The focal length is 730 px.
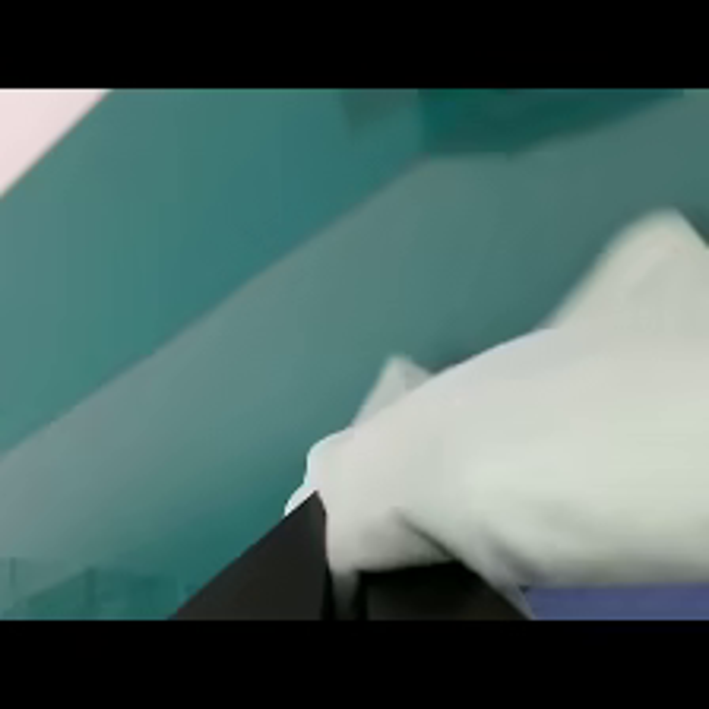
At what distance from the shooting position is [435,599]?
0.371ft

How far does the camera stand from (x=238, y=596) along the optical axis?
10.9 centimetres
